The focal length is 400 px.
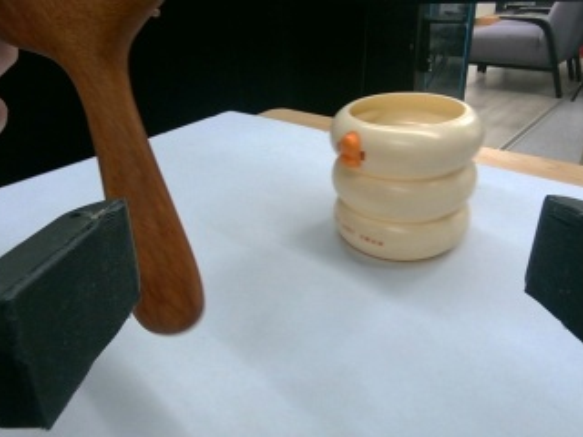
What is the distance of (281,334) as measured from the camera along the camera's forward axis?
0.779ft

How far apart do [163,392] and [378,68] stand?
1373 mm

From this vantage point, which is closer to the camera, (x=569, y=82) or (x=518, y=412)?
(x=518, y=412)

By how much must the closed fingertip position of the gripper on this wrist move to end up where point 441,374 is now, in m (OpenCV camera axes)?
(0.067, 0.073, 0.092)

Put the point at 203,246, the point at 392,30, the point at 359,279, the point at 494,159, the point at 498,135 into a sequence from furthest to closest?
the point at 498,135
the point at 392,30
the point at 494,159
the point at 203,246
the point at 359,279

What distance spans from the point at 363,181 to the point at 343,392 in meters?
0.13

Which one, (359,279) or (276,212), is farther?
(276,212)

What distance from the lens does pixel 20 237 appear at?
36.1cm

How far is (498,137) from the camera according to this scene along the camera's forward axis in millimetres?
2336

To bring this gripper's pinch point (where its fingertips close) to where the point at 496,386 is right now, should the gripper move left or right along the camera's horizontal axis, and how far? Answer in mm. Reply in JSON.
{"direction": "right", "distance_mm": 91}

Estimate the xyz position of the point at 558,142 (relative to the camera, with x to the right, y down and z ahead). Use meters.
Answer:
(1.513, -0.429, 2.184)

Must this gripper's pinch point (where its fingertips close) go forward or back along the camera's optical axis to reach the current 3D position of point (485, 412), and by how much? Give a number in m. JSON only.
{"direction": "forward", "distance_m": 0.072}

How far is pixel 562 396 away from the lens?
0.614 ft

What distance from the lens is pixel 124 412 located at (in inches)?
7.98

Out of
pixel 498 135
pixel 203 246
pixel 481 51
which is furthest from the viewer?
pixel 481 51

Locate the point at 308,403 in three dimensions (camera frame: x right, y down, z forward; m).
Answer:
(0.009, 0.093, 0.197)

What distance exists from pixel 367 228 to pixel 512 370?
0.398 feet

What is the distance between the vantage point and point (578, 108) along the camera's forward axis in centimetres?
266.4

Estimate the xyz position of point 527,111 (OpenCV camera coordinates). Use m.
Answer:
(1.656, -0.748, 2.712)

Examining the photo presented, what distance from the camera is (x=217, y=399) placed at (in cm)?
20.4

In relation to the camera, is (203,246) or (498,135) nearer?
(203,246)

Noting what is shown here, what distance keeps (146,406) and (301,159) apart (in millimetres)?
317

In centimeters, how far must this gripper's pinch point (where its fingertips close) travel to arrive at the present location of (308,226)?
22.5

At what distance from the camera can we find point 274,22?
105.2 centimetres

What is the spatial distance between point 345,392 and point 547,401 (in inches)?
3.83

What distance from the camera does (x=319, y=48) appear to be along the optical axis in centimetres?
118.6

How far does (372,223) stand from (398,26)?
4.312ft
